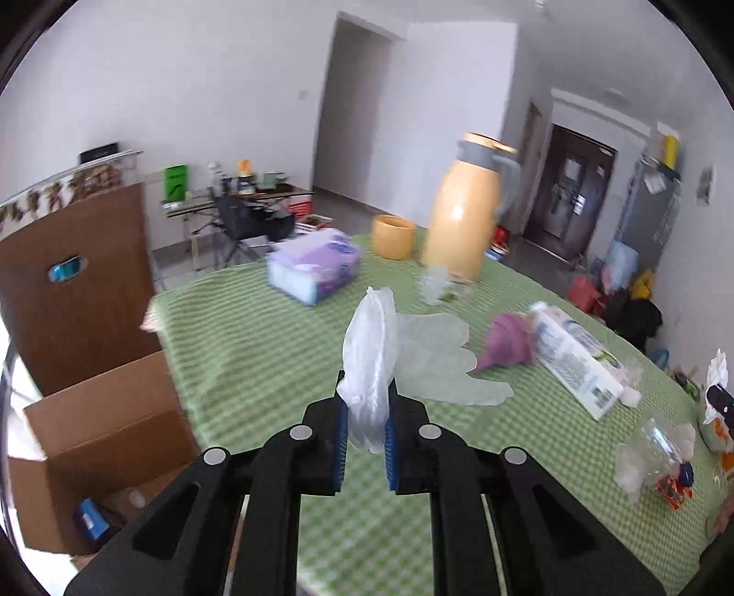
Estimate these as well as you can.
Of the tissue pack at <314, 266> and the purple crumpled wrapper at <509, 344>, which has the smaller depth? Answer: The purple crumpled wrapper.
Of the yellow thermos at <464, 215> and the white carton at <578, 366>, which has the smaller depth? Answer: The white carton.
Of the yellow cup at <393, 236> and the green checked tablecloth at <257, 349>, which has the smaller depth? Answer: The green checked tablecloth.
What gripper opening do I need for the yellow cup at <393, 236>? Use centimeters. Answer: Around 9.7 centimeters.
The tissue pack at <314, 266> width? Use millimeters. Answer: Around 163 millimeters.
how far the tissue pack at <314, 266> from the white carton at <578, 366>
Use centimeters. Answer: Around 43.1 centimeters.
